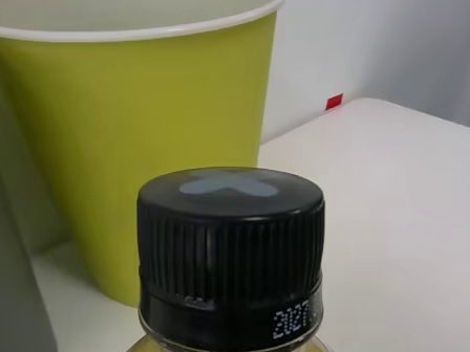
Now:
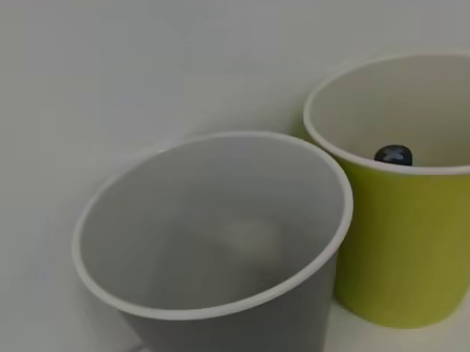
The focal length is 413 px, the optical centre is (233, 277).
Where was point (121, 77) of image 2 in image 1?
out of view
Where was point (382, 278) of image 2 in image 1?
[112, 230]
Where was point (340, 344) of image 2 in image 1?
[89, 333]
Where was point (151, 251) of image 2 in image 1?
out of view
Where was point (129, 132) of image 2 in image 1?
out of view
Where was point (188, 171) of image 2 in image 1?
out of view
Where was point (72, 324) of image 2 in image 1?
out of view
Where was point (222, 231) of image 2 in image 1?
out of view
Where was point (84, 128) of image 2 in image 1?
out of view
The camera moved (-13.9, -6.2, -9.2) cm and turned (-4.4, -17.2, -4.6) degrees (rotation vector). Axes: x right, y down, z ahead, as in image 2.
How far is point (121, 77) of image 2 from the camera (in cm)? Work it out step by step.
Match in image 1: out of view, so can't triangulate
Depth ≈ 31.9 cm
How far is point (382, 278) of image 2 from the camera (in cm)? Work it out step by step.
Match in image 1: (112, 230)
Lens distortion: small
Corrected for the turn = (112, 230) rotated by (4.4, 17.2, 4.6) degrees = (244, 195)
Parallax in x = 244 - 382 = -138 px
Pixels from centre = 244 - 233 = 11 px
Depth = (focal length · move right - pixels from centre · move ahead) / parallax = (413 · (-13.9) - 11 · (-9.2)) / (-138) = (-5740.7 - (-101.2)) / (-138) = -5639.5 / (-138) = 40.9 cm
